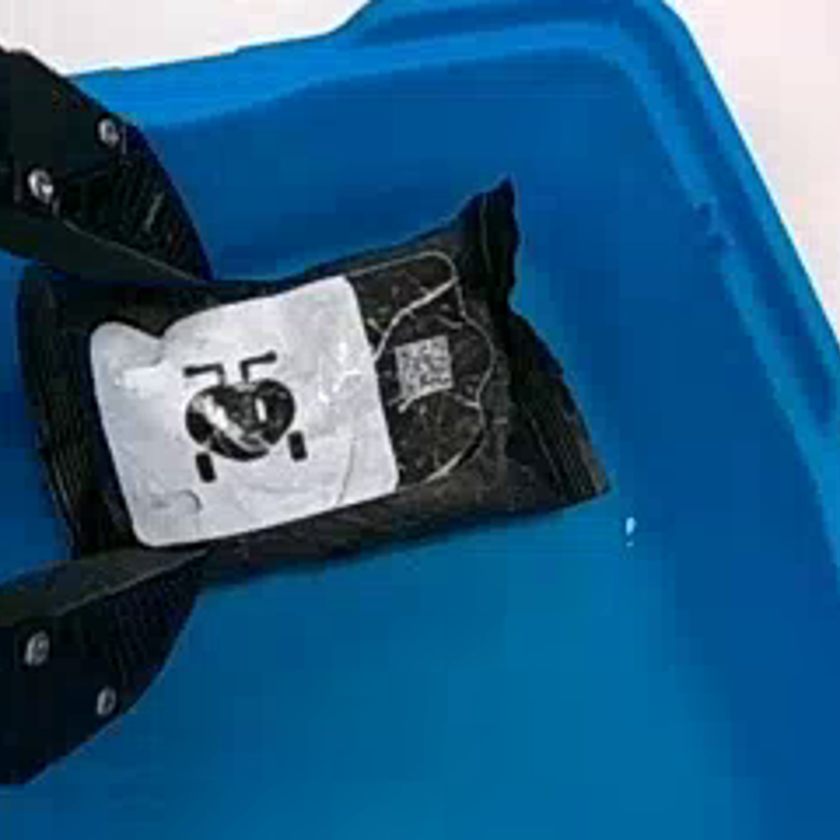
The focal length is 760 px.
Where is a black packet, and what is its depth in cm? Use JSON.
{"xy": [232, 393], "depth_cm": 17.6}
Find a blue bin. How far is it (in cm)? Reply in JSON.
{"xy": [635, 666], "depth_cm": 21.7}
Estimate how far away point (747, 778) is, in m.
0.210
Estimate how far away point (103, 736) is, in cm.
18.8
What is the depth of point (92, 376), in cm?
17.3
